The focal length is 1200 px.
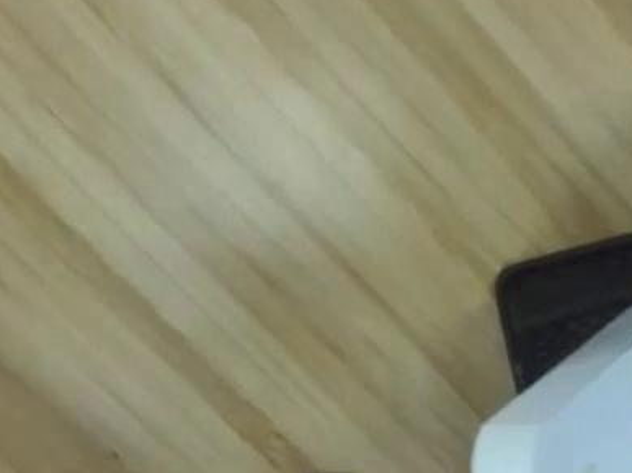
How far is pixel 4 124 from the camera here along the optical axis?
0.934ft

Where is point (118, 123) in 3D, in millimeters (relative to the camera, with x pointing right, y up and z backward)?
(-44, 25, -283)

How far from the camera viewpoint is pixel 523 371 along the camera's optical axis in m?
0.272

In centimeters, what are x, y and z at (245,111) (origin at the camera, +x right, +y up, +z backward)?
(-1.5, 2.8, -28.1)

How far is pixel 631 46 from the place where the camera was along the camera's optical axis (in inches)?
10.84

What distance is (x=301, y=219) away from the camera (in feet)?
0.932

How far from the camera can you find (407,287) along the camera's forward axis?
28.5cm

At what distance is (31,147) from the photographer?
0.934 ft

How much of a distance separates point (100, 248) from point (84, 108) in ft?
0.104

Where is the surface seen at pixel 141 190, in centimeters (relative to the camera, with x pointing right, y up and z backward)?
(-3.9, 1.0, -28.5)

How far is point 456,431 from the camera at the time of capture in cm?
29.0

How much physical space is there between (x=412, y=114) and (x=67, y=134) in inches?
3.06

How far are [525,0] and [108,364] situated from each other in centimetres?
12.9

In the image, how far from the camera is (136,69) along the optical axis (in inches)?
11.07

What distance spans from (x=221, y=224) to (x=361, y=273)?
3.4 cm

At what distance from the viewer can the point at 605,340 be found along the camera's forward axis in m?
0.244

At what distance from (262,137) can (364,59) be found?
0.097 feet
